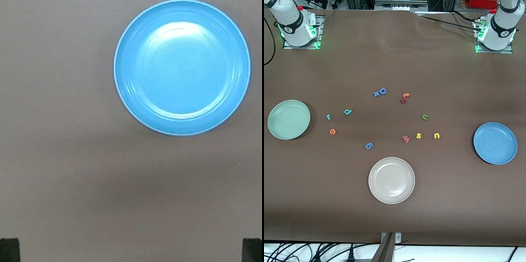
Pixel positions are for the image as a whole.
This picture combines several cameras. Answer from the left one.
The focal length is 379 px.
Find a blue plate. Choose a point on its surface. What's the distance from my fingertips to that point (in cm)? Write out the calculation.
Where the fingertips would meet: pixel (132, 246), depth ≈ 16.4 cm
Blue plate: pixel (182, 67), depth ≈ 56.3 cm
Ahead = object depth − fingertip depth = 56.3 − 16.4 = 39.9 cm
Right of the fingertips ≈ 5.0 cm
Down from the fingertips ≈ -11.6 cm
Straight-line distance = √(ahead² + right² + down²) = √(39.9² + 5.0² + (-11.6)²) = 41.9 cm
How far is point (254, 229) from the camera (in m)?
0.612
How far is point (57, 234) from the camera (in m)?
0.614
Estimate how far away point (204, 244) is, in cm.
61.6
